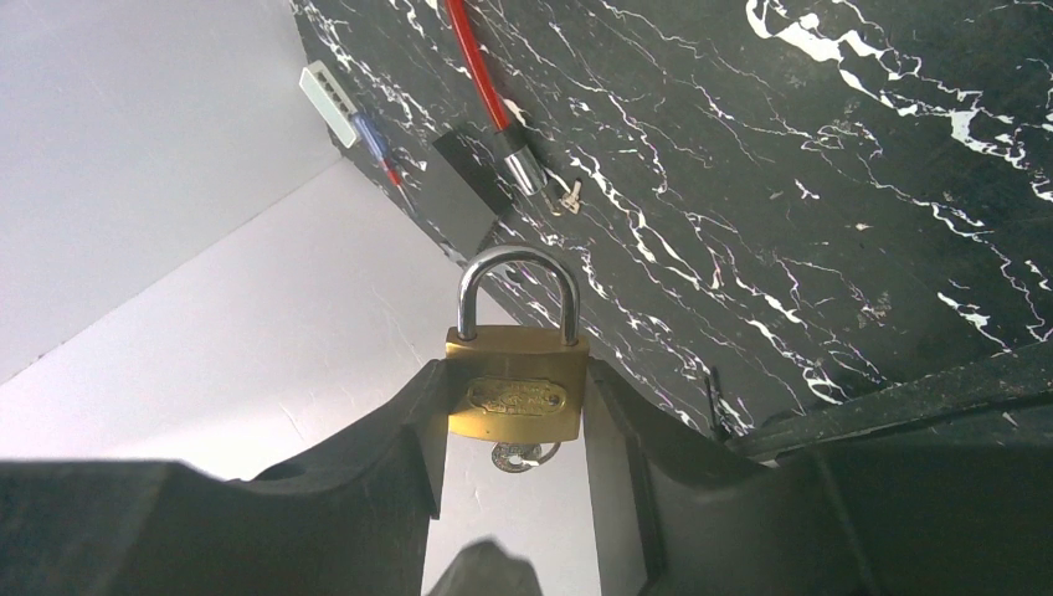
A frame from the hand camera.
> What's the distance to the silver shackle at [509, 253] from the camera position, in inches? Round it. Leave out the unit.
5
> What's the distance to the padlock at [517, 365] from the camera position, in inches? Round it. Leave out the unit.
5
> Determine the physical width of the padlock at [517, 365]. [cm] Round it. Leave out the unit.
4
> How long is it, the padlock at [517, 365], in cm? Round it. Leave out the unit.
5
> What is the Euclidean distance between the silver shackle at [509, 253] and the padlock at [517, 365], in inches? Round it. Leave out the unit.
1
